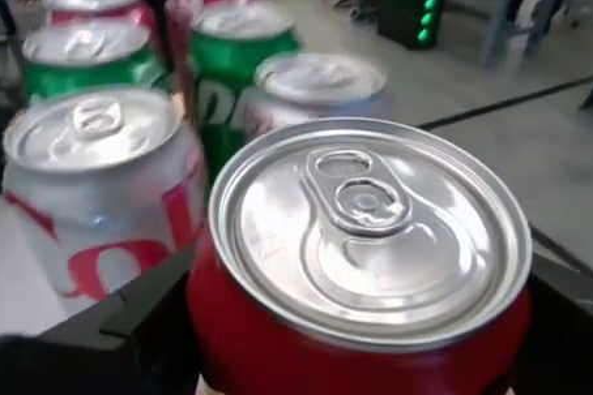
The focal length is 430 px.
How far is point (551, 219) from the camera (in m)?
1.75
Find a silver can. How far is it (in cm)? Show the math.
Pixel: (98, 205)
Endpoints: (22, 227), (193, 133)
Size in pixels = √((193 − 22)² + (227 − 133)²) = 195 px
Actual size ≈ 6.1 cm
Distance = focal length × actual size ÷ size in pixels = 430 × 6.1 ÷ 195 = 13.5 cm
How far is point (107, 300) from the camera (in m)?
0.07
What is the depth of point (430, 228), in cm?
7.6
